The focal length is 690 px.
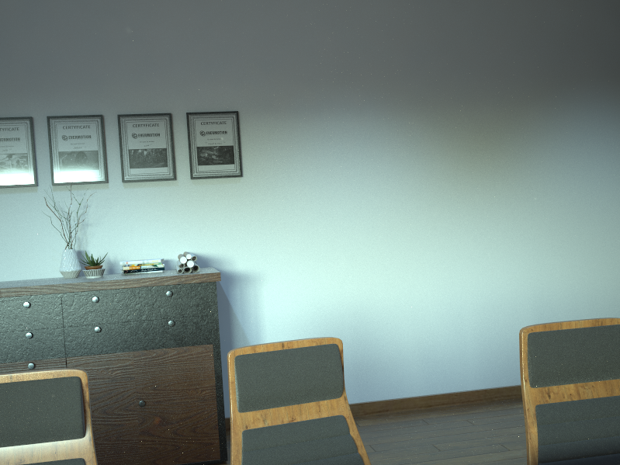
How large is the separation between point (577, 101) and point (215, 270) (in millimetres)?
3311

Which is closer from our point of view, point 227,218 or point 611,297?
point 227,218

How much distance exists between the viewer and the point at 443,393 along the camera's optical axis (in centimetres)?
543

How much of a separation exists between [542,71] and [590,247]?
1.49 m

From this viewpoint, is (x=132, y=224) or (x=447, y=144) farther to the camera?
(x=447, y=144)

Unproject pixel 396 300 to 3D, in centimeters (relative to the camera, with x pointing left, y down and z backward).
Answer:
(-68, 53, -537)

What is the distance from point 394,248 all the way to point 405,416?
1288mm

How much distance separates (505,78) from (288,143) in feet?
6.06

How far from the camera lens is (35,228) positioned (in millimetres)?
4804

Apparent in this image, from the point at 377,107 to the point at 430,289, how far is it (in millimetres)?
1479

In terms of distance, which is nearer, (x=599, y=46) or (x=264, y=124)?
(x=264, y=124)

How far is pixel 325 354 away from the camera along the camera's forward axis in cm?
227

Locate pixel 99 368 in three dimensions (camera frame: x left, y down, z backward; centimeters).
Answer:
(130, 84, -419)

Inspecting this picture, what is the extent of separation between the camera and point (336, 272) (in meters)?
5.26

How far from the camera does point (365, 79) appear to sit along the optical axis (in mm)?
5317

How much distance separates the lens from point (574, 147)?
224 inches

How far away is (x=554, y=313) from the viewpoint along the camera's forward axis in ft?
18.5

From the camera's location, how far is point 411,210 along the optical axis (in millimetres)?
5396

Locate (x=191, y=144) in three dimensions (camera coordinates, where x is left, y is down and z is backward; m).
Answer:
(0.87, -0.64, -5.01)

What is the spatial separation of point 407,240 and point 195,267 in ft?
5.50

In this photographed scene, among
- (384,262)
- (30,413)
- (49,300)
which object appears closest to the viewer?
(30,413)

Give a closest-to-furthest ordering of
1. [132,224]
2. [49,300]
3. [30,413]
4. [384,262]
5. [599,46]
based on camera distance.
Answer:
[30,413], [49,300], [132,224], [384,262], [599,46]

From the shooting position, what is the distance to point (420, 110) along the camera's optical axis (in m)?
5.41
